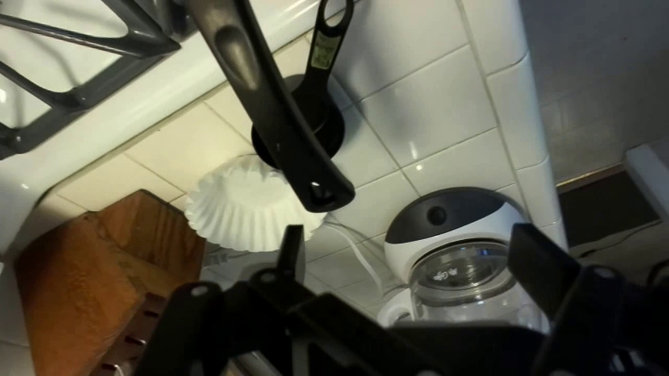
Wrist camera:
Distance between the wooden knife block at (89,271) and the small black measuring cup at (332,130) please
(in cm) Approx. 28.1 cm.
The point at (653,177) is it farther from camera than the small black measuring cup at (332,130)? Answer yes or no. Yes.
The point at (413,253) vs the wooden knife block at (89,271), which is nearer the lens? The wooden knife block at (89,271).
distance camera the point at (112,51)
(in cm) Approx. 27.6 cm.
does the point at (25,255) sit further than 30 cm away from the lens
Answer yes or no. Yes.
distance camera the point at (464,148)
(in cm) Approx. 41.2 cm.
